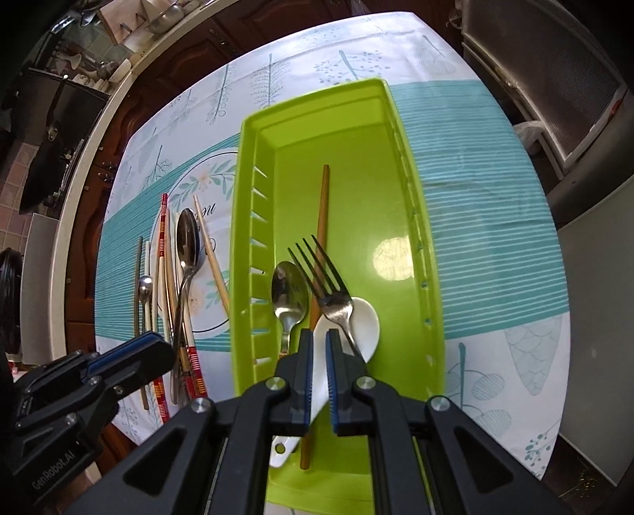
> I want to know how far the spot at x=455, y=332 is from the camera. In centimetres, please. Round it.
approximately 14 cm
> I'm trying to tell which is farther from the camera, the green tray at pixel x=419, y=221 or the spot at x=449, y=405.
the green tray at pixel x=419, y=221
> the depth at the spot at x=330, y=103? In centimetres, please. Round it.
approximately 16 cm
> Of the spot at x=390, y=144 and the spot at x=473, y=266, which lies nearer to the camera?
the spot at x=473, y=266
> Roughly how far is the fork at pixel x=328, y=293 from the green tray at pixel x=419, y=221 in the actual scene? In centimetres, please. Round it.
approximately 8 cm
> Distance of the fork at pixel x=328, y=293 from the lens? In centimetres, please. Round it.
approximately 16 cm
